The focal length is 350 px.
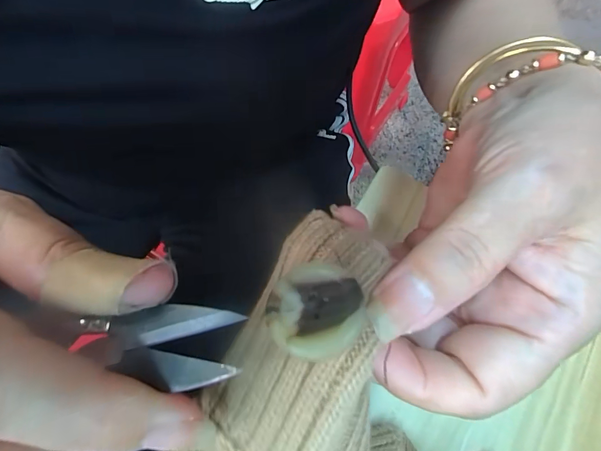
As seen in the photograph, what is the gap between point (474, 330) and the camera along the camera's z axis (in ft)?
0.366

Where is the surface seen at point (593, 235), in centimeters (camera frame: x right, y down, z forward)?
(8.4, 0.3, 10.5)

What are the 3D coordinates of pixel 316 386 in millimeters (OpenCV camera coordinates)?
(4, 40, 88)

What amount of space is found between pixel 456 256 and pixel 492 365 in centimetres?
3.5

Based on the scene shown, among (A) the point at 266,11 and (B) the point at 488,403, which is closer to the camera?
(B) the point at 488,403

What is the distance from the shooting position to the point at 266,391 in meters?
0.091

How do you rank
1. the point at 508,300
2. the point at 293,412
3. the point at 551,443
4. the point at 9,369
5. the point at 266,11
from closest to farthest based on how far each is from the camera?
1. the point at 9,369
2. the point at 293,412
3. the point at 508,300
4. the point at 266,11
5. the point at 551,443

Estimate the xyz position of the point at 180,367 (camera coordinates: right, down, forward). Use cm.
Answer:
(-2.8, 3.3, 7.9)

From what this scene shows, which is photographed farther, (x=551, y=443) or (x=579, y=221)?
(x=551, y=443)

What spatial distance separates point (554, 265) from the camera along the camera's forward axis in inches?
4.13

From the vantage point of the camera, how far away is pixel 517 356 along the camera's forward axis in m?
0.102

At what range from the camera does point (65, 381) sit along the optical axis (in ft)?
0.227

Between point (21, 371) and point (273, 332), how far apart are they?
0.054 m

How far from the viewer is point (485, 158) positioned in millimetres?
113

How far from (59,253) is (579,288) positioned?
0.458 ft

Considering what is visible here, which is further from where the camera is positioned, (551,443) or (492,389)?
(551,443)

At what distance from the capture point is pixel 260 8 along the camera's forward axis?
0.458 ft

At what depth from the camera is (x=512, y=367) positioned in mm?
102

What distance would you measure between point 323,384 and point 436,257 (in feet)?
0.148

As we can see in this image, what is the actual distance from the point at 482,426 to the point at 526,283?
181 mm

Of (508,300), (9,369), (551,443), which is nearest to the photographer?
(9,369)

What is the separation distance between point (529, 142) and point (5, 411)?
0.466 feet

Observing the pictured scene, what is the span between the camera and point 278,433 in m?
0.088
